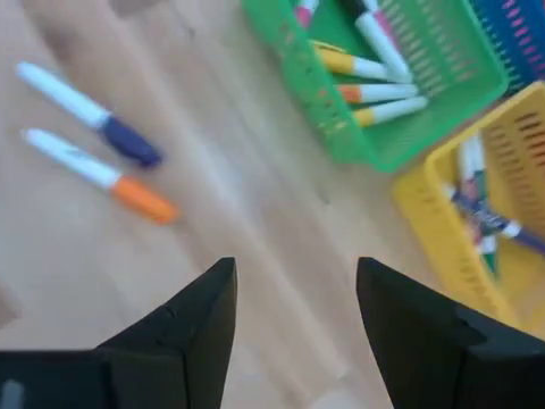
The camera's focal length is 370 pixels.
What's the z-distance of the purple-capped marker located at <90, 111> from the camera?
Answer:
It's 197 mm away.
Which of these is closer to the viewer: the orange-capped marker located at <101, 174> or pixel <452, 55>?
Answer:
Should be the orange-capped marker located at <101, 174>.
Pick the farther one: pixel <493, 226> or pixel <103, 236>.
Answer:
My answer is pixel <493, 226>.
Which one is closer to the lens, pixel <467, 281> or pixel <3, 128>, in this image?
Answer:
Pixel <3, 128>, I think.
What's the depth of pixel <426, 233> in this frame?
Answer:
Pixel <426, 233> sits about 245 mm away.
